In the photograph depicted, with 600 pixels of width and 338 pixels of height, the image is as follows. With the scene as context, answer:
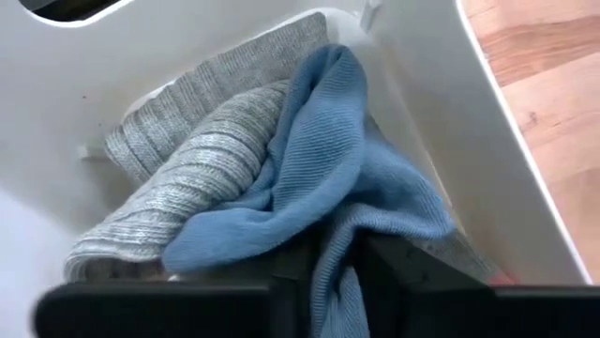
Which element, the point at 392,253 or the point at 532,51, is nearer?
the point at 392,253

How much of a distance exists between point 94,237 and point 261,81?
7.4 cm

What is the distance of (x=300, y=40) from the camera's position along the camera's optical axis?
0.116 m

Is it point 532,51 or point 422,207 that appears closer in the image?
point 422,207

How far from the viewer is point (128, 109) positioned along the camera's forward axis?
0.122m

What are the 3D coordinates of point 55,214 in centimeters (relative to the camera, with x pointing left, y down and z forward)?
(8.3, 1.4, 10.1)

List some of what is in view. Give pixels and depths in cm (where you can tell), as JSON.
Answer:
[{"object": "small white tub", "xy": [525, 198]}, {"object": "blue knit cloth", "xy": [328, 178], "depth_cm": 8.4}]

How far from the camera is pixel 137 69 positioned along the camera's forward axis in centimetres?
10.7

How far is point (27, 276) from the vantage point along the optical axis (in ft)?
0.274

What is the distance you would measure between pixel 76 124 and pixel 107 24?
0.149 feet

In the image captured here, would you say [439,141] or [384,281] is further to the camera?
[439,141]

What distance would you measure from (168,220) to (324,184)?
44 millimetres

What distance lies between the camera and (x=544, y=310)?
1.37 inches

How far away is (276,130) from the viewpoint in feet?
0.341

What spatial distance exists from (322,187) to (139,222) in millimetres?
51

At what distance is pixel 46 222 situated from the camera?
0.097 meters

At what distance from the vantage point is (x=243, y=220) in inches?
3.16

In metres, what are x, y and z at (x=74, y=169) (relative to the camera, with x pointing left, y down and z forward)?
(0.087, -0.001, 0.115)
